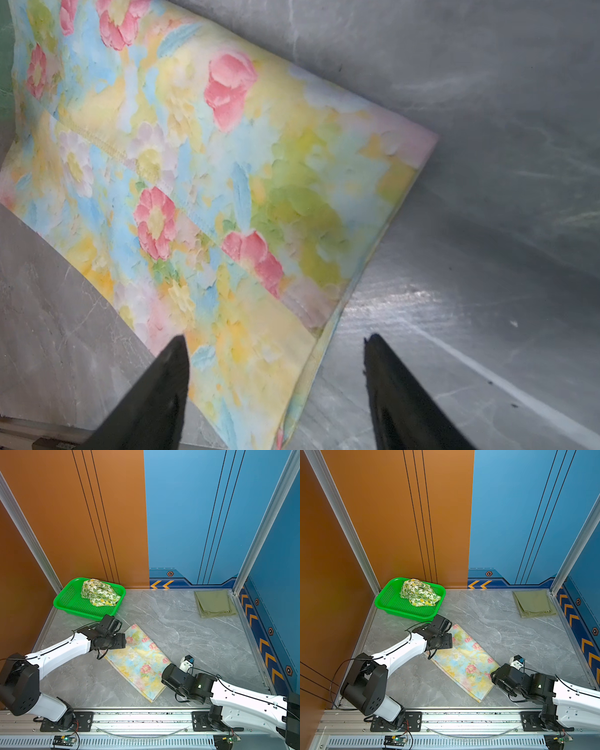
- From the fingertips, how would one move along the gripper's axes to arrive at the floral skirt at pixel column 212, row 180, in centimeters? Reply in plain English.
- Looks like 3.2 cm to the left, 1.8 cm up and 7.6 cm forward.
